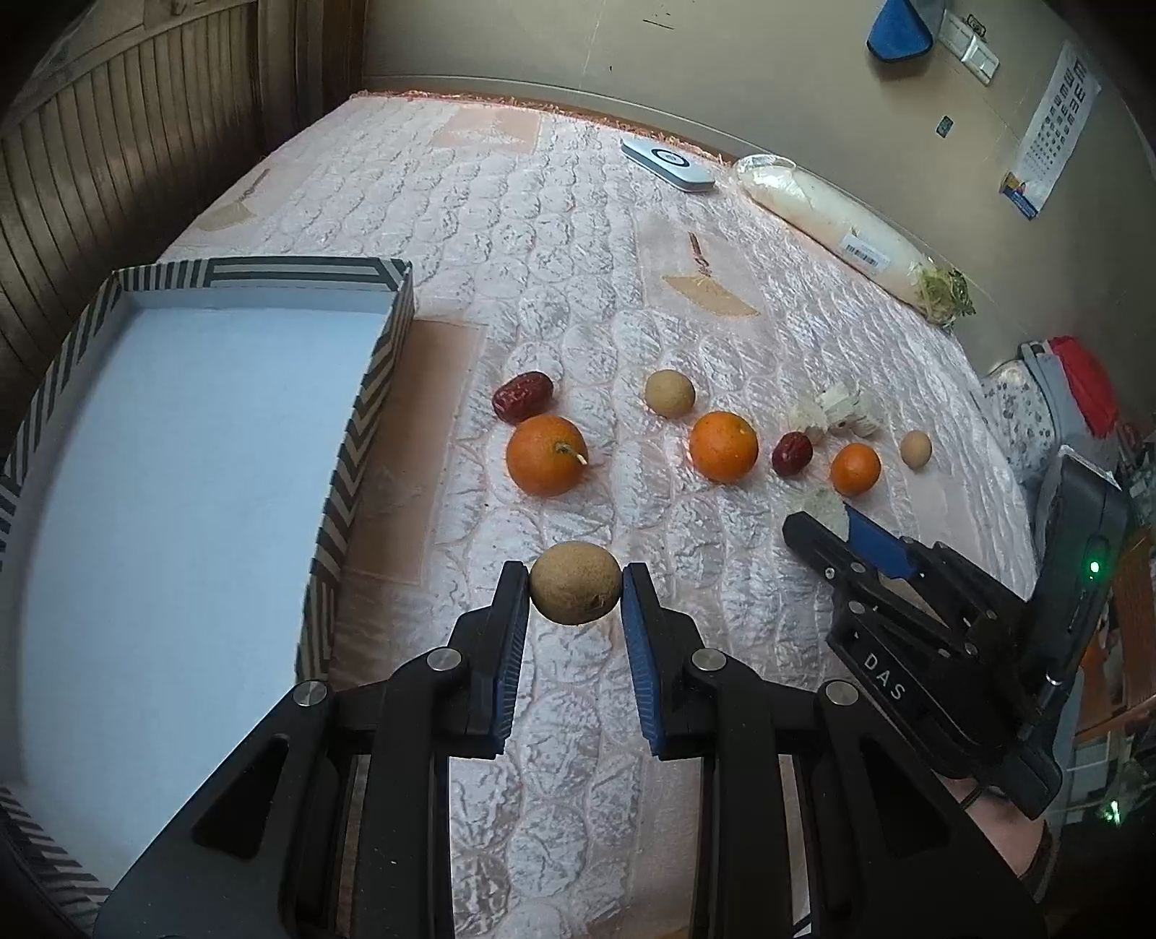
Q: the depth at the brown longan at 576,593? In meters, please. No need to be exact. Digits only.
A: 0.11
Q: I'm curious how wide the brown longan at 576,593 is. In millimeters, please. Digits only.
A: 25
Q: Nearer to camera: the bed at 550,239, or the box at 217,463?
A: box
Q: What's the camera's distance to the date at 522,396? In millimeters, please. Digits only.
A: 192
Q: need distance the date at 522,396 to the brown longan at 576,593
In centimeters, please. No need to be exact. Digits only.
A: 11
